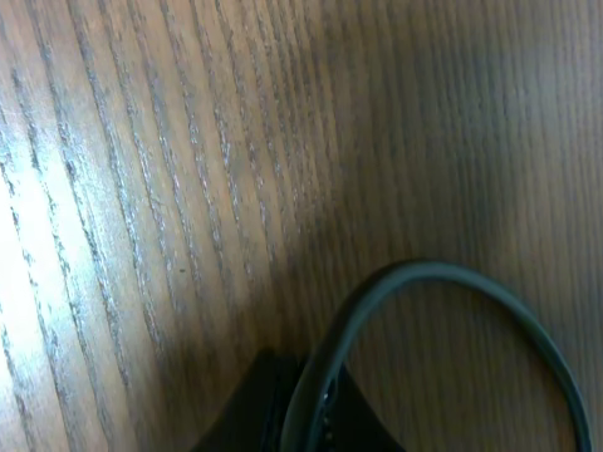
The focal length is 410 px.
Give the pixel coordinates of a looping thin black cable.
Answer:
(434, 265)

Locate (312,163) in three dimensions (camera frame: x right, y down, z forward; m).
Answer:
(0.003, -0.015, 0.097)

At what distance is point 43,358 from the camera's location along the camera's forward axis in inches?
3.39

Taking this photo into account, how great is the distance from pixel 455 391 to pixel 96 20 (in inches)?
5.04

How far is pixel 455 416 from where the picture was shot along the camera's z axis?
118 millimetres

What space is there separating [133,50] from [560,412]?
15.9cm

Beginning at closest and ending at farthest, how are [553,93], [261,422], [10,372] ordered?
[261,422], [10,372], [553,93]

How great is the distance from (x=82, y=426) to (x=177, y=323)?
1.22 inches

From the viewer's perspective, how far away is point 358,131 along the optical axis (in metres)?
0.099

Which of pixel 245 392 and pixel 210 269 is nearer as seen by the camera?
pixel 245 392

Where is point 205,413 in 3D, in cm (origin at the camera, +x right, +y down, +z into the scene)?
(-2.3, 4.5, 9.7)

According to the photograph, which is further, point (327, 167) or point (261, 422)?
point (327, 167)

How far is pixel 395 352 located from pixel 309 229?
4.2 cm

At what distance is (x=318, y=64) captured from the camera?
9.4cm

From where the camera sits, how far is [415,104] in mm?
102

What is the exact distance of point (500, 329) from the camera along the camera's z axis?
118 mm

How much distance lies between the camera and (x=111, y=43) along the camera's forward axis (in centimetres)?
8.2

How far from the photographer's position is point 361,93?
3.86 inches
